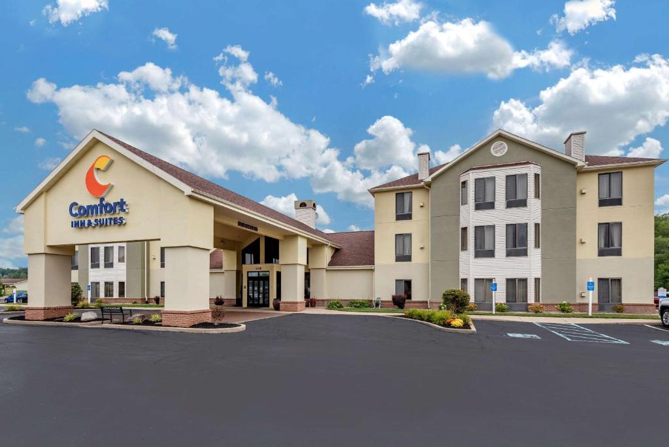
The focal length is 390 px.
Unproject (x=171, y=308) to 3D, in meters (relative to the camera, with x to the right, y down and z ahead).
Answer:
(-6.81, 3.53, 16.20)

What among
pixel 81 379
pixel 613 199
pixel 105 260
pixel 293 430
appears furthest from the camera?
pixel 105 260

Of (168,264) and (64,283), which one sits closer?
(168,264)

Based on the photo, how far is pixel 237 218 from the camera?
20969mm

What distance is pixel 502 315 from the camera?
72.9ft

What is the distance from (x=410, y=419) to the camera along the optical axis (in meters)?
5.77

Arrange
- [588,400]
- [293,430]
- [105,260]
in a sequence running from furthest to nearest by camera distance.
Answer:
1. [105,260]
2. [588,400]
3. [293,430]

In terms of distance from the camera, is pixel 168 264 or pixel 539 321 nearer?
pixel 168 264

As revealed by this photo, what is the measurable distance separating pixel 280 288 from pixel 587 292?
2052 cm

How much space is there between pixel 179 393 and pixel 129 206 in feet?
42.9

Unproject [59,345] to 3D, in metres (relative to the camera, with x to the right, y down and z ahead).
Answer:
(-8.85, 3.92, 12.49)

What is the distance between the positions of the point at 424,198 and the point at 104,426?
2557 cm

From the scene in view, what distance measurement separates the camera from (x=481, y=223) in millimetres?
25844

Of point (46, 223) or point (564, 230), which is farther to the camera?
point (564, 230)

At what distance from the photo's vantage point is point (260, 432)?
5234mm

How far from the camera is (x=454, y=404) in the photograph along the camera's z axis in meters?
6.50

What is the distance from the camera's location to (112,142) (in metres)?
18.1

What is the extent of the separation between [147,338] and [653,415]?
13.9 metres

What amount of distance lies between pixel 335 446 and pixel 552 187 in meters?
25.0

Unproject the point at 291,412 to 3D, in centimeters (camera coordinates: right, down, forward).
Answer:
(-66, 293, 601)

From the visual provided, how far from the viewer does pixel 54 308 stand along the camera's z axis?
2017cm

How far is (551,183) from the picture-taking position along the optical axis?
24.9m

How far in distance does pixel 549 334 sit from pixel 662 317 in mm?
7419
